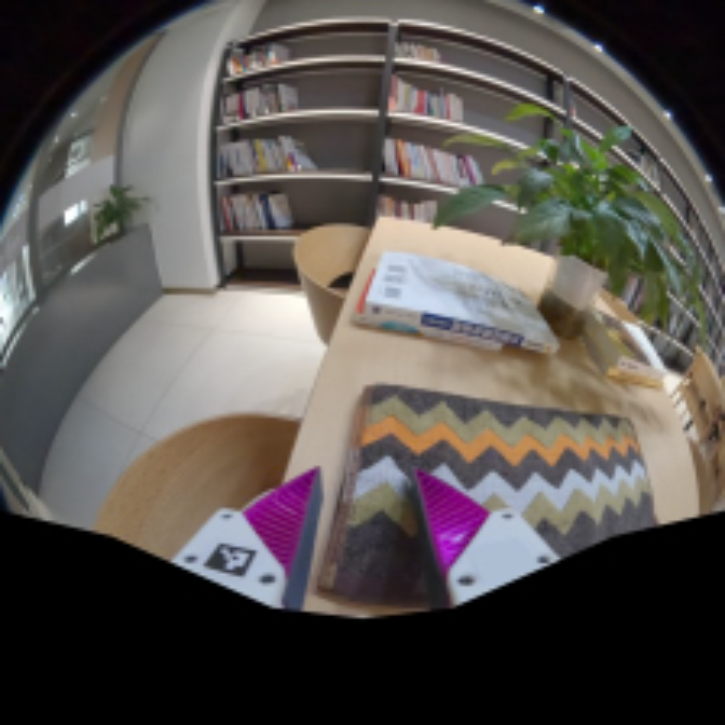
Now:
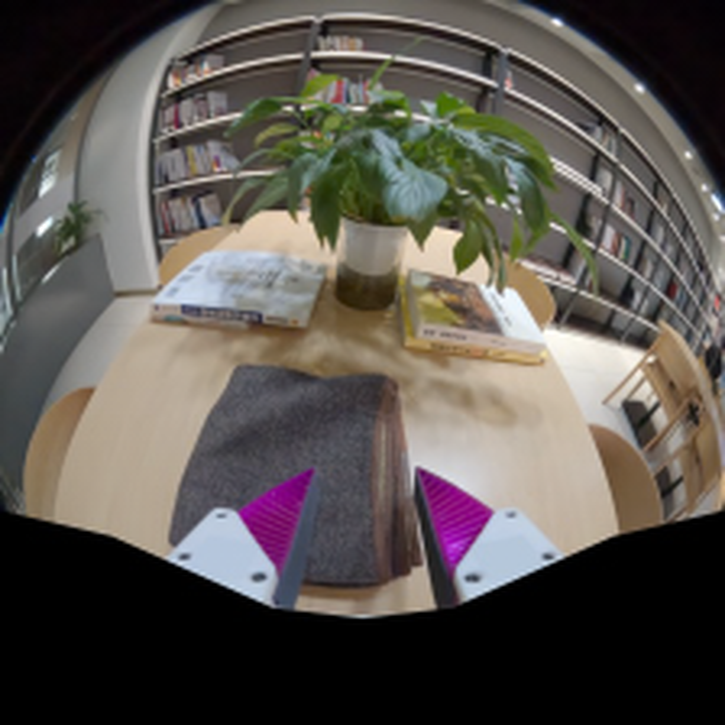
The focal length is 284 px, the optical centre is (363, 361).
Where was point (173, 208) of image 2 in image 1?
[236, 204]
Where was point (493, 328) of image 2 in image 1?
[644, 360]
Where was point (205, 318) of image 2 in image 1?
[453, 334]
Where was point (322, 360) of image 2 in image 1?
[573, 387]
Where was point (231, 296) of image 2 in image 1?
[478, 311]
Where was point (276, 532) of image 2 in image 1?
on the gripper
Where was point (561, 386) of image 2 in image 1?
[670, 405]
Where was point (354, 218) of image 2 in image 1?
[584, 259]
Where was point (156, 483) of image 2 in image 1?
hidden
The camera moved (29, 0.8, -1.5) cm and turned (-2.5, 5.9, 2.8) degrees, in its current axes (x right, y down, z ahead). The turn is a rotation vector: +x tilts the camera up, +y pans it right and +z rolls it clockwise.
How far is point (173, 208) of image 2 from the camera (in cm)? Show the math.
In image 1: (236, 204)
Lens distortion: too large to triangulate
Depth by eye ≈ 144.2 cm
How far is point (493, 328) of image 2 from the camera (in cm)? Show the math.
In image 1: (644, 360)
Lens distortion: too large to triangulate
Depth by eye ≈ 35.8 cm
